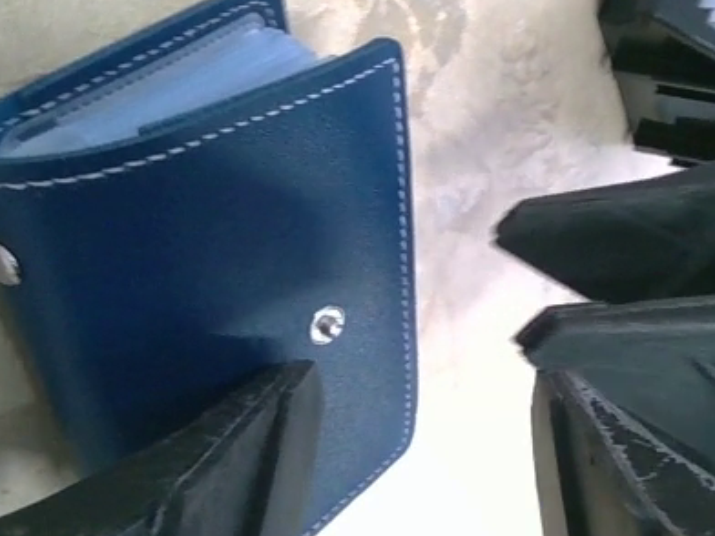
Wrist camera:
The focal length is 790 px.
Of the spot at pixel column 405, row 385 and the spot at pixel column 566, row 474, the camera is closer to the spot at pixel column 566, row 474.
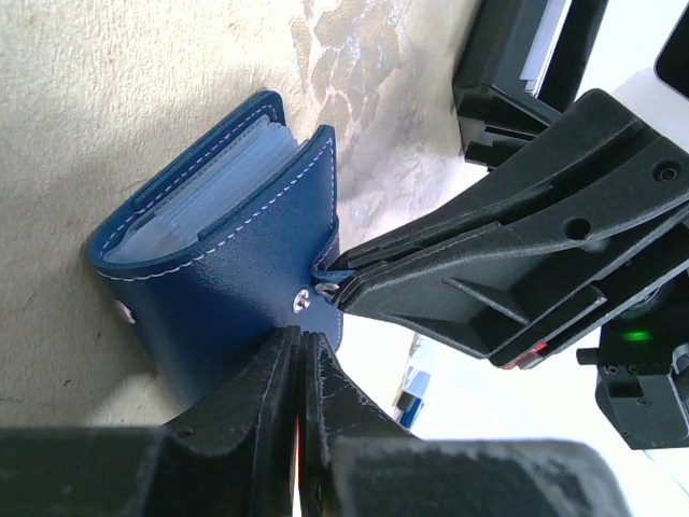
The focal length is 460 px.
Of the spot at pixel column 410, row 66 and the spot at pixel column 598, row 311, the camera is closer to the spot at pixel column 598, row 311.
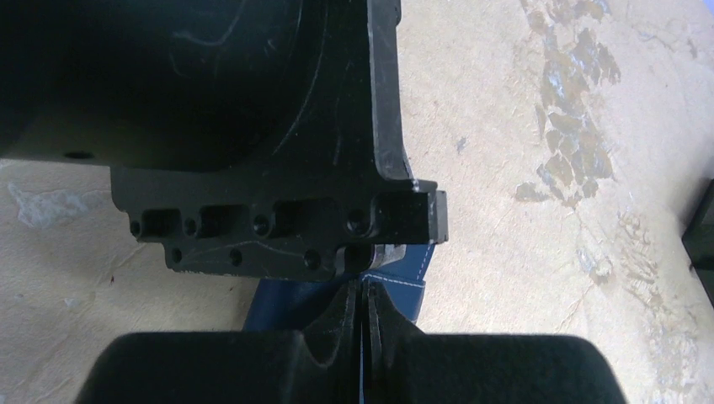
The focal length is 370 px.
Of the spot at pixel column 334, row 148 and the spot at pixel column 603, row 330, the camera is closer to the spot at pixel column 334, row 148.
